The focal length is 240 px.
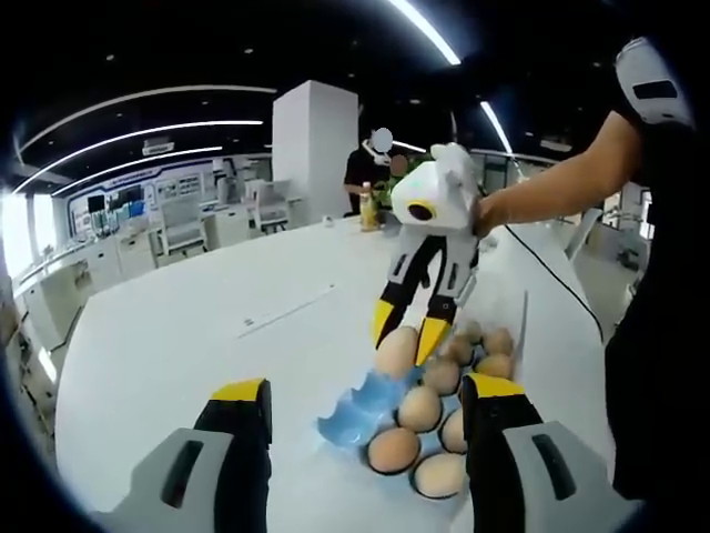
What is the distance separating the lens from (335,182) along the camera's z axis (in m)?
3.153

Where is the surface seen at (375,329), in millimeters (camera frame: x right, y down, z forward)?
(13, 58, 227)

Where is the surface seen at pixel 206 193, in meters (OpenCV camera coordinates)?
(-3.548, -1.741, 4.305)

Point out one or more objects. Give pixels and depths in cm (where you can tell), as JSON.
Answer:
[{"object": "black cable", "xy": [557, 278]}, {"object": "white table", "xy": [200, 333], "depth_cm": 33.1}, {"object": "blue egg tray", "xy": [357, 413], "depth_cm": 19.9}, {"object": "bottle", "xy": [366, 207], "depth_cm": 96.8}]

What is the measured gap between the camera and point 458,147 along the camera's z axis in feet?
0.595

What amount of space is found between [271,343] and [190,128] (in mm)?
5281

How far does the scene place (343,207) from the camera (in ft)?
11.030

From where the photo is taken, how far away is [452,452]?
147mm

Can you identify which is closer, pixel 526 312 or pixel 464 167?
pixel 464 167

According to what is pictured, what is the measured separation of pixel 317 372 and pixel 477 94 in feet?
13.949

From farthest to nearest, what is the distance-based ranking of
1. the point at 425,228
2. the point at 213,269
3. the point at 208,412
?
the point at 213,269 → the point at 425,228 → the point at 208,412

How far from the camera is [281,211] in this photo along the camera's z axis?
2716 millimetres

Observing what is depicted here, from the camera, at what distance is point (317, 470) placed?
15.3cm

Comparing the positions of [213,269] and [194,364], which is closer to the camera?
[194,364]

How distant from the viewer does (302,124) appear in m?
2.692

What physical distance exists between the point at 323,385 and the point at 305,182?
304.1 centimetres

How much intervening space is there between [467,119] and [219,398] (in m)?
5.093

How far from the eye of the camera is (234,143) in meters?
4.231
